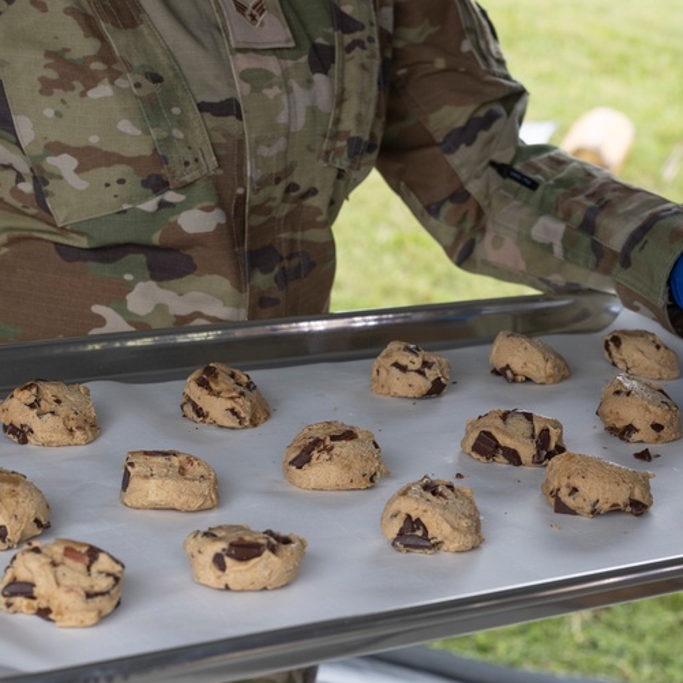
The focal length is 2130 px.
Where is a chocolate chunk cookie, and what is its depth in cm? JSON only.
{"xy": [243, 558], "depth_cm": 121.0}
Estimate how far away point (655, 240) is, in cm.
156.2
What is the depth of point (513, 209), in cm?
164.3
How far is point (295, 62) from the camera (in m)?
1.503
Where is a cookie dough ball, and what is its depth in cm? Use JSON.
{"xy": [62, 582], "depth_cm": 115.1}
